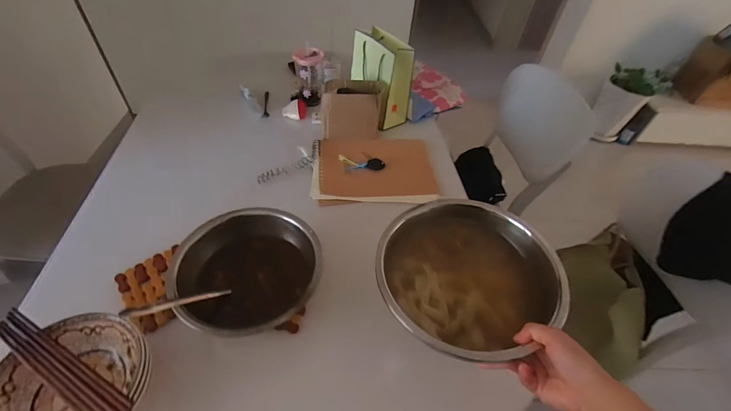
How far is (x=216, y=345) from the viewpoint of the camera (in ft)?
1.950

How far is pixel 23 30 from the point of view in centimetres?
154.8

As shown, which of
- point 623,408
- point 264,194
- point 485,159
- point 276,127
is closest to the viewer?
point 623,408

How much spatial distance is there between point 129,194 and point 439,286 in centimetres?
73.3

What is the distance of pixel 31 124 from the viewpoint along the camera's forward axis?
163.2cm

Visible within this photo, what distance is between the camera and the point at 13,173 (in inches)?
47.34

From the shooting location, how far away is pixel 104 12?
5.949 ft

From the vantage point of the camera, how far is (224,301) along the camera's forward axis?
0.569m

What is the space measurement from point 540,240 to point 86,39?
7.799ft

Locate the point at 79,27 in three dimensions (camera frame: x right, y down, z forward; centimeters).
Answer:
(-148.3, -92.1, 177.7)

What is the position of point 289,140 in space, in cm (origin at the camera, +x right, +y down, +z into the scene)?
(-21.9, -18.6, 98.5)

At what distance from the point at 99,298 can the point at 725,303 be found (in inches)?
54.26

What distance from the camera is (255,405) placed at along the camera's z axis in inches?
23.65

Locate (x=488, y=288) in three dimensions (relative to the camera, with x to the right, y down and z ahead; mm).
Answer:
(186, 125, 518)

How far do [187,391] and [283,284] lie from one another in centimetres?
22.3

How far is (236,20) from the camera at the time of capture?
1666mm

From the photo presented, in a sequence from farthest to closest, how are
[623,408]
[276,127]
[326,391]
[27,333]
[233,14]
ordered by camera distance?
1. [233,14]
2. [276,127]
3. [326,391]
4. [27,333]
5. [623,408]

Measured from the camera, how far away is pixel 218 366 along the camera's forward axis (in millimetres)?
590

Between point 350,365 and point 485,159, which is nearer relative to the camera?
point 350,365

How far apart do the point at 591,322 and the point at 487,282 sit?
0.554 m

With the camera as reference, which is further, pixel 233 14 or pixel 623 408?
pixel 233 14

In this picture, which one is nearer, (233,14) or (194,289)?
(194,289)

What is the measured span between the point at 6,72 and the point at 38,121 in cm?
24.0
